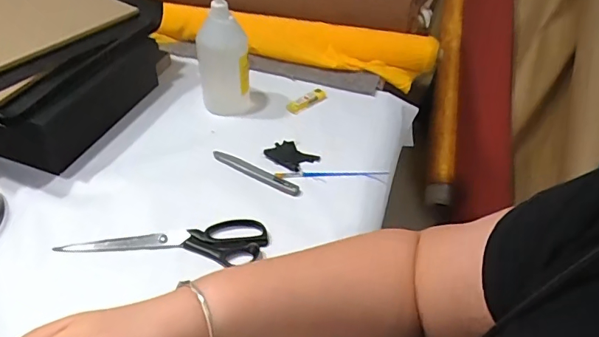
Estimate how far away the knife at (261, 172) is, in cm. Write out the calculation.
Opposite edges: (212, 153), (301, 193)
True size parallel to the image plane ≈ 13.7 cm
Size in the image = √((301 - 212)² + (193 - 153)²) = 98 px
Focal length ≈ 460 px
Distance = focal length · true size / size in the image = 460 · 13.7 / 98 = 64.3 cm
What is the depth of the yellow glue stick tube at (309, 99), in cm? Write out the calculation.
Opposite edges: (288, 110), (325, 91)
True size parallel to the image plane ≈ 7.0 cm
Size in the image = √((325 - 288)² + (110 - 91)²) = 42 px
Distance = focal length · true size / size in the image = 460 · 7.0 / 42 = 76.7 cm
